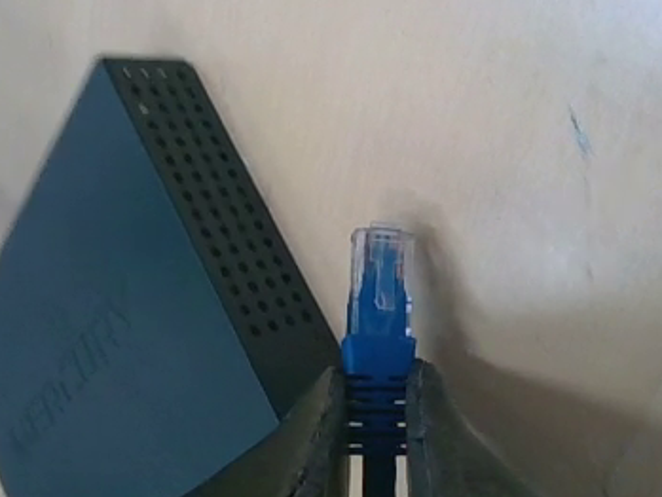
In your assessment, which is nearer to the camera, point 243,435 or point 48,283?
point 243,435

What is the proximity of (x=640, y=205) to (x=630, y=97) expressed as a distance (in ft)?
0.06

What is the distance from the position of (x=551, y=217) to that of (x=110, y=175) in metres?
0.11

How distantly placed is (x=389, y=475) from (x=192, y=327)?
0.06m

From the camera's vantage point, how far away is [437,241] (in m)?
0.15

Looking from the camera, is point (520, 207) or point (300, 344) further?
point (300, 344)

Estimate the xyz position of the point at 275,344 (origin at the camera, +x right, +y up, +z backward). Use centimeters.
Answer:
(-1.1, -2.1, -16.1)

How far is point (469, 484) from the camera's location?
8.4cm

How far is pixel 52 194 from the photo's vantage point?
20.8 cm

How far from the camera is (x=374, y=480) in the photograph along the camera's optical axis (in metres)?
0.14

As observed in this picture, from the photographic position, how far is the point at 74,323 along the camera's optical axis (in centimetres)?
21.0

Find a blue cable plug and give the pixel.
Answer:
[380,310]

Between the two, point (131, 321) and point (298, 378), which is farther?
point (131, 321)

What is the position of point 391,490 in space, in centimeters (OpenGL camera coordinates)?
(1.1, -4.4, -13.5)

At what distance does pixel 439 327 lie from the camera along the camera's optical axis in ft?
0.49

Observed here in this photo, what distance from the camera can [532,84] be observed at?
0.419 ft

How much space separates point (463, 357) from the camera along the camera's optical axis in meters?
0.15
